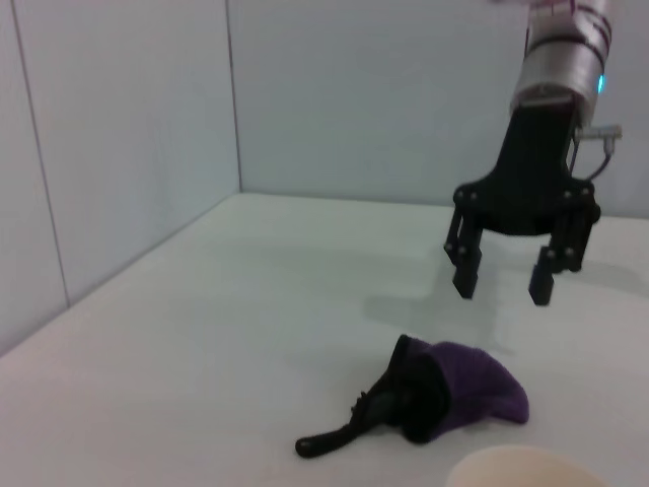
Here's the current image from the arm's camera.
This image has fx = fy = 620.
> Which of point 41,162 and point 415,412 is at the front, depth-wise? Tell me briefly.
Point 415,412 is closer to the camera.
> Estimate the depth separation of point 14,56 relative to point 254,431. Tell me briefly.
Depth difference is 0.077 m.
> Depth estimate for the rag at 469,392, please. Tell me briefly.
It's 0.425 m away.
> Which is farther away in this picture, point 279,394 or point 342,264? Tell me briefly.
I'd go with point 342,264.
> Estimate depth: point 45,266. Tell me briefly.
I'd say 0.558 m.
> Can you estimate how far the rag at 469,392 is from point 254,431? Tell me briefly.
Around 0.149 m, point to point.
